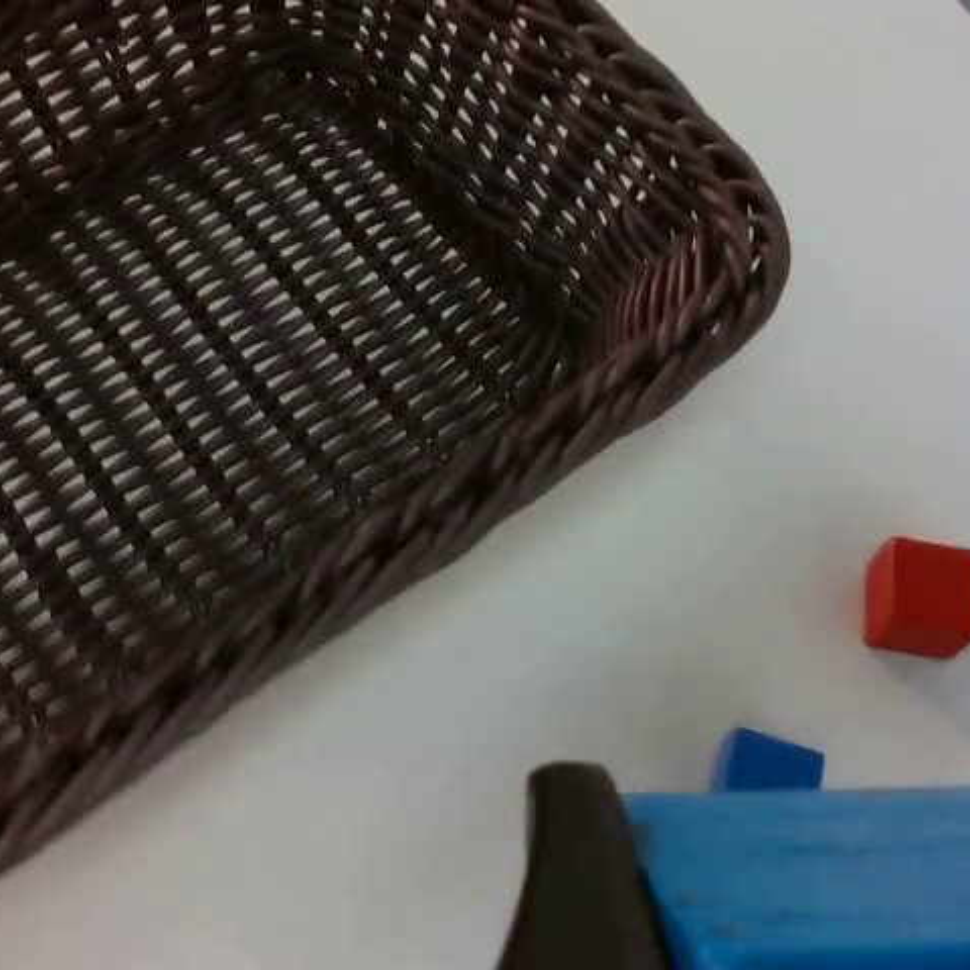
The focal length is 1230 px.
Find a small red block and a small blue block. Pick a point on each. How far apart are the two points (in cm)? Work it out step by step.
Small red block: at (920, 585), depth ≈ 40.1 cm
Small blue block: at (754, 762), depth ≈ 37.3 cm
Offset in the image plane ≈ 8.0 cm
Depth offset = 40.1 - 37.3 = 2.8 cm
Total distance = √(offset in the image plane² + depth offset²) = √(8.0² + 2.8²) = 8.5 cm
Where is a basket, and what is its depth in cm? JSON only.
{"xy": [188, 314], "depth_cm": 45.7}
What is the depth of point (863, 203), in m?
0.505
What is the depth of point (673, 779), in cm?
40.0
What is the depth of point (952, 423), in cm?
46.1
